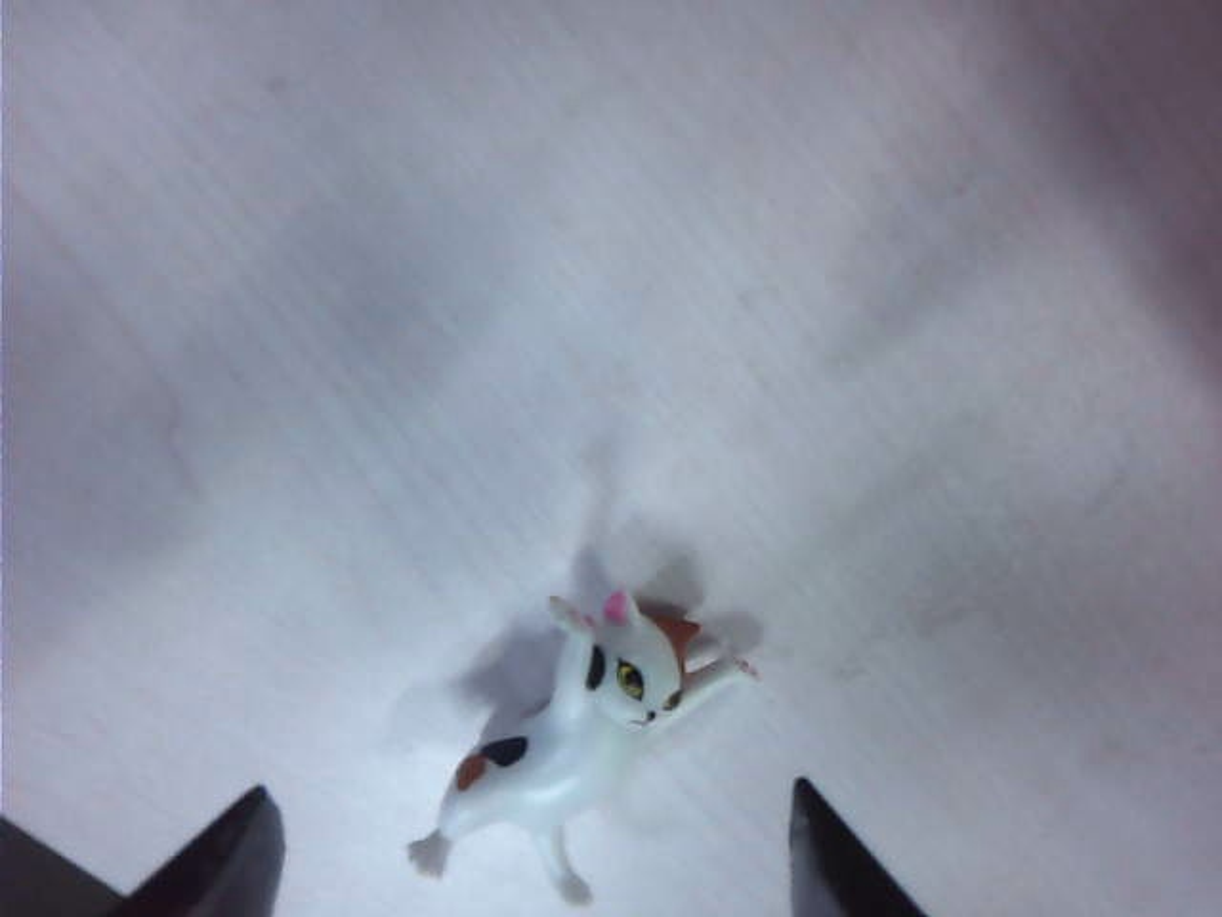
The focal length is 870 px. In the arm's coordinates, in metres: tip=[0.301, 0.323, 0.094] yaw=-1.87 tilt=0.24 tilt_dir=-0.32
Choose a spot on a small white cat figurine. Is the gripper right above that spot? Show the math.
Small white cat figurine: pixel (625, 686)
Where the gripper would land: (575, 569)
Gap right in the picture ~ 0.009 m
Gap up in the picture ~ -0.011 m
Picture right, in the arm's axes = (cos(yaw), sin(yaw)) = (cos(-1.87), sin(-1.87)) = (-0.295, -0.956)
Picture up, in the arm's axes = (-sin(yaw), cos(yaw)) = (0.956, -0.295)
Move = gap right * picture right + gap up * picture up = 0.009 * (-0.295, -0.956) + (-0.011) * (0.956, -0.295) = (-0.013, -0.005) m
New position = tip + move = (0.301, 0.323) + (-0.013, -0.005) = (0.288, 0.318) m
Distance to move = sqrt((-0.013)**2 + (-0.005)**2) = 0.014 m
Lined up (within 0.02 m)? 0.014 < 0.02, so yes
